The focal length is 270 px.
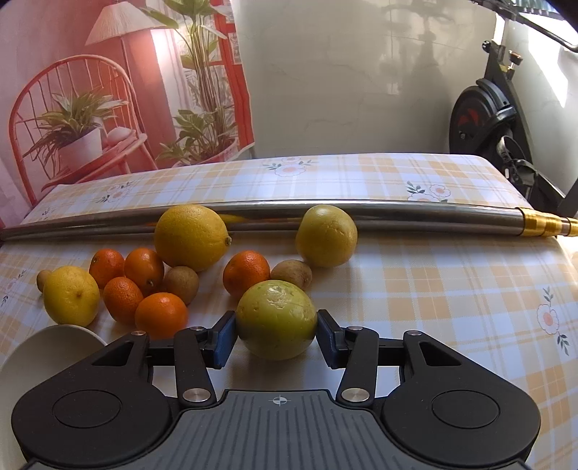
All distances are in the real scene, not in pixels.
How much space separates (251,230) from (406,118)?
4.100 feet

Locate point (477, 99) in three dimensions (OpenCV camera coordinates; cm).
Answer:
(76.4, -58.5, 69.3)

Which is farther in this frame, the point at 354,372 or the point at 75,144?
the point at 75,144

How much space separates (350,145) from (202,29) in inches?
34.99

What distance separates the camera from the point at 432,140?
1136mm

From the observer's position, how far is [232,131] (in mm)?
1018

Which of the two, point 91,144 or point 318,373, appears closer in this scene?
point 318,373

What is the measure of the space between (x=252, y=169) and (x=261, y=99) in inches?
38.66

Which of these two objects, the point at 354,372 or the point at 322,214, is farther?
the point at 322,214

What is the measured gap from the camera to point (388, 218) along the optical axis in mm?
215

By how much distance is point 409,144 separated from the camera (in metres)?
1.184

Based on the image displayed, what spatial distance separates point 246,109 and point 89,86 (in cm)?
67.5

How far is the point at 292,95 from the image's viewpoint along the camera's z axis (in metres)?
1.102

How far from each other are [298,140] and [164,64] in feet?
2.510

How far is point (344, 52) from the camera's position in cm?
92.8

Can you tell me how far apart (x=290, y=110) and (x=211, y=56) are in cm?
48.4

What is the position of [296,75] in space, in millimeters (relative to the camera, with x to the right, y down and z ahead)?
(88, -804, 1030)

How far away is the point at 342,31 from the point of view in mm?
856

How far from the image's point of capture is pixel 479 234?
208 millimetres

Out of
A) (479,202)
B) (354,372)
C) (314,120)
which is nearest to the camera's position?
(354,372)

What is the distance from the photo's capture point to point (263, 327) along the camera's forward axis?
11.8 cm

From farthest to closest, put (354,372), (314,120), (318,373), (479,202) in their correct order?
(314,120) > (479,202) > (318,373) > (354,372)

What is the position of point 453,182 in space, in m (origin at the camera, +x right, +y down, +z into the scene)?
(0.221, -0.088, 0.279)
